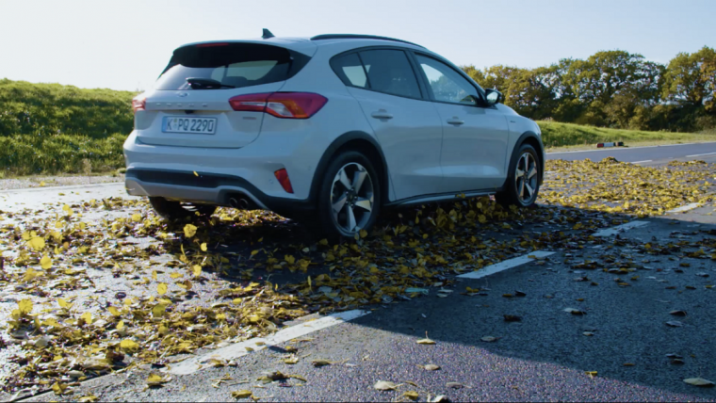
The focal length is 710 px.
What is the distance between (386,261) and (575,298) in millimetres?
1578

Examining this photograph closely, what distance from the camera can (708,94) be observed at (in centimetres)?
7431

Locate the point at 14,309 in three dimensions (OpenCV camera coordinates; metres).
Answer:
(-1.97, 0.62, 4.06)

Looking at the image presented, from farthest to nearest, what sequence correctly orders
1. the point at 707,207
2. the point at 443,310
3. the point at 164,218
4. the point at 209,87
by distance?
the point at 707,207 → the point at 164,218 → the point at 209,87 → the point at 443,310

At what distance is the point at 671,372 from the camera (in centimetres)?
325

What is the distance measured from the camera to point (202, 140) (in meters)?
5.59

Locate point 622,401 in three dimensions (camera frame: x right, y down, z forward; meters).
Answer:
(1.09, 0.82, 2.90)

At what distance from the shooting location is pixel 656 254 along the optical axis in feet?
19.5

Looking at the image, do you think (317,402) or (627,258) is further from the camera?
(627,258)

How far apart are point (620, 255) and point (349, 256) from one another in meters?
2.28

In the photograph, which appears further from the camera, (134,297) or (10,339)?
(134,297)

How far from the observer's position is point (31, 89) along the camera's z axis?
26266 mm

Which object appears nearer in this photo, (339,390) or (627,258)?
(339,390)

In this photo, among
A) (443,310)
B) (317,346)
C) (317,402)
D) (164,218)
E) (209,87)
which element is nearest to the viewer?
(317,402)

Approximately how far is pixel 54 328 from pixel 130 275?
1.34m

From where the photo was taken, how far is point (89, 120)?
24.0 meters

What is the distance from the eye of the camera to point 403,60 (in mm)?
6832

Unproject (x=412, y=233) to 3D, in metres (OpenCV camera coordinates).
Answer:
(0.52, 0.31, 6.82)

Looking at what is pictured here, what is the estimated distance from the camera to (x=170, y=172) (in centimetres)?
571

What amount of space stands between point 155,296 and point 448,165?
141 inches

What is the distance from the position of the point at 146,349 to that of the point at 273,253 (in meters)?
2.40

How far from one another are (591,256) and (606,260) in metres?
0.18

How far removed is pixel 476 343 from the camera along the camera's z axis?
3.63 m
